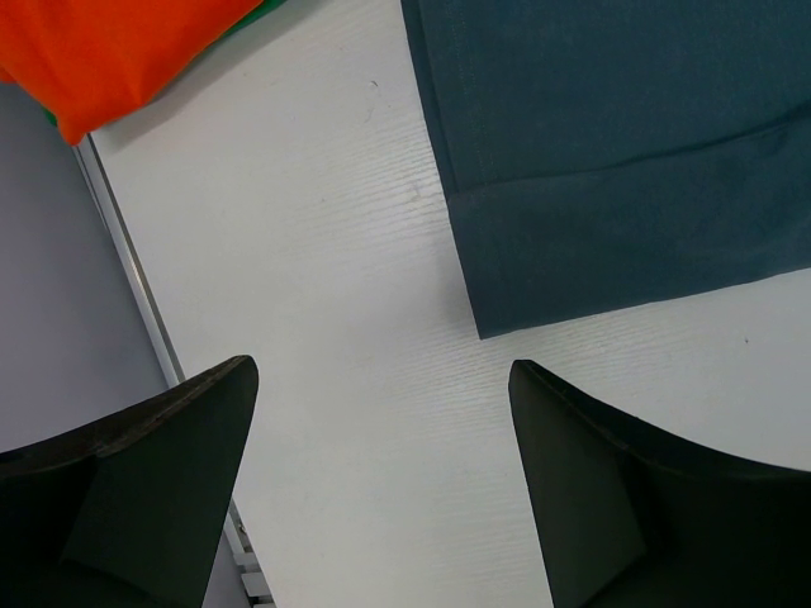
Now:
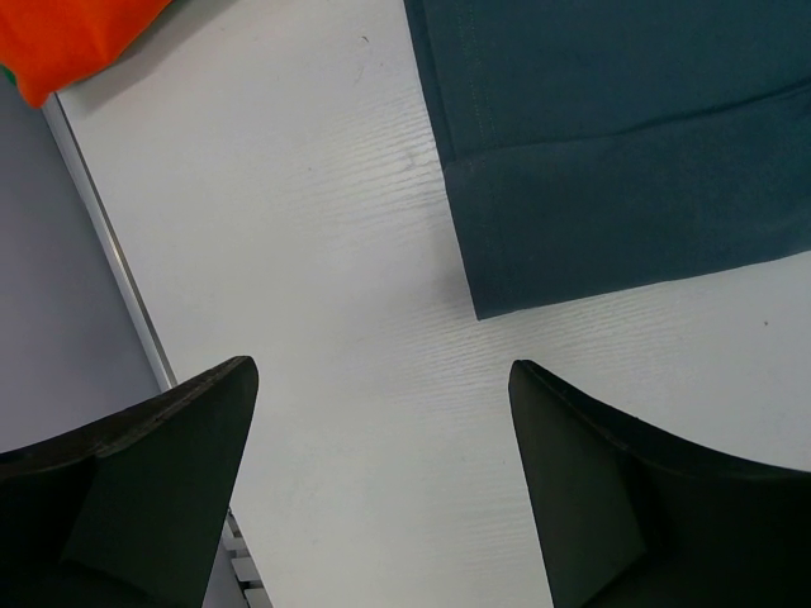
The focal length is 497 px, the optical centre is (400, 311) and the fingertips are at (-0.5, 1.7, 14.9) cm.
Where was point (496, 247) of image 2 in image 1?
[495, 272]
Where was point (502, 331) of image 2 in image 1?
[502, 350]
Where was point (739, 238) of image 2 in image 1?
[718, 263]
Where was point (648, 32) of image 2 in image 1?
[631, 78]
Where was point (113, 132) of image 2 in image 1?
[140, 167]
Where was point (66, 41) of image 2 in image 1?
[104, 86]
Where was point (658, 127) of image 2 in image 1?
[642, 163]
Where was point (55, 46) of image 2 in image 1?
[93, 91]
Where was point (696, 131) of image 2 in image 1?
[676, 167]
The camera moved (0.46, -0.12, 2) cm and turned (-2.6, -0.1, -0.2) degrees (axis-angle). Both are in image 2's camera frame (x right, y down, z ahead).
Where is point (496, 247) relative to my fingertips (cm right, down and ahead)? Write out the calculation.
In image 1: (495, 272)
Lens distortion: small
With the camera's turn undone = (495, 272) rotated by (2.6, 0.1, 0.2) degrees = (497, 250)
Parallax in y = 250 - 247 = 3 px, too small to triangulate
Depth ≈ 25.5 cm
Right of the camera = (x - centre x) × depth / focal length = (496 - 400) × 25.5 / 497 = 4.9 cm
Down from the camera = (y - centre y) × depth / focal length = (247 - 311) × 25.5 / 497 = -3.3 cm
Offset = (right, down, depth) - fingertips = (4.9, -3.3, 25.5) - (-0.5, 1.7, 14.9) = (5.4, -5.0, 10.6) cm
Is that point where the fingertips would close? no
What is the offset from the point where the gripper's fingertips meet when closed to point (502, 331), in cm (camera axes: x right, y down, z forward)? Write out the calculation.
In image 1: (502, 350)
Lens distortion: small
With the camera's turn undone = (502, 350) rotated by (2.6, 0.1, 0.2) degrees = (503, 328)
Parallax in y = 328 - 331 = -3 px, too small to triangulate
Depth ≈ 27.9 cm
Right of the camera = (x - centre x) × depth / focal length = (502 - 400) × 27.9 / 497 = 5.7 cm
Down from the camera = (y - centre y) × depth / focal length = (331 - 311) × 27.9 / 497 = 1.1 cm
Offset = (right, down, depth) - fingertips = (5.7, 1.1, 27.9) - (-0.5, 1.7, 14.9) = (6.2, -0.6, 13.0) cm
Is that point where the fingertips would close? no
